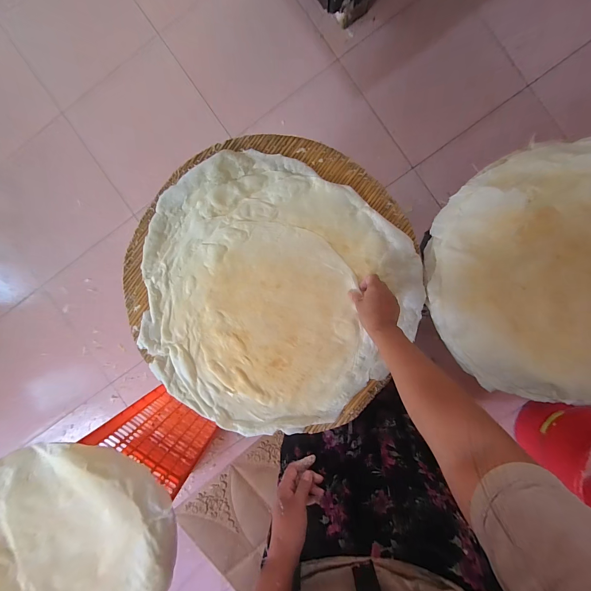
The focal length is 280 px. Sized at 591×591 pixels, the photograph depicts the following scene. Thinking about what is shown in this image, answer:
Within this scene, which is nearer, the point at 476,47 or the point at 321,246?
the point at 321,246

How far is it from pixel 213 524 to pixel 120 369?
2.465ft

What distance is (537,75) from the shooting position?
3.367ft

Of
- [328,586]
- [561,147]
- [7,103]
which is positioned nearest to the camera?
[328,586]

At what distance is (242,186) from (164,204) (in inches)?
6.95

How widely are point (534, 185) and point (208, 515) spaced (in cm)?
151.5

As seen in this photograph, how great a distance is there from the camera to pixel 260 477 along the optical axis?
1.13 metres

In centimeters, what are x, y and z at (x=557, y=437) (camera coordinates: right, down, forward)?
(80.5, 43.7, 86.2)

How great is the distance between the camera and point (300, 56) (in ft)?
3.40

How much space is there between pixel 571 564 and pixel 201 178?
70.7 cm

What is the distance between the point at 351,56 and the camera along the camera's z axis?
1024mm

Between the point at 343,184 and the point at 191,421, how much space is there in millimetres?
928

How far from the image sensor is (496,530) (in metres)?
0.23

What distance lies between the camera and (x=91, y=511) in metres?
0.61

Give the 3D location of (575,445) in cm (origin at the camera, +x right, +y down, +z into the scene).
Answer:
(81.2, 43.3, 81.5)

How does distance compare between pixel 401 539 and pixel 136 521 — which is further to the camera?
pixel 136 521

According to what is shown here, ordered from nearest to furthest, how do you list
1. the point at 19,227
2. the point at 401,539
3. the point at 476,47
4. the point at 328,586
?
the point at 328,586, the point at 401,539, the point at 476,47, the point at 19,227

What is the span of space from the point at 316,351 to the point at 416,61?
1091mm

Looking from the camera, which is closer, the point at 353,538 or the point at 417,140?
the point at 353,538

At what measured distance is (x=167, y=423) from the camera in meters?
0.94

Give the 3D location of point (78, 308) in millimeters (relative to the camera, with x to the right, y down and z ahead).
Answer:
(-902, 54, 1170)

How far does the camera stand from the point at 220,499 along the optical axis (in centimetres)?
116.2

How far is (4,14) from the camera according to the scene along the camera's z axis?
112.3cm
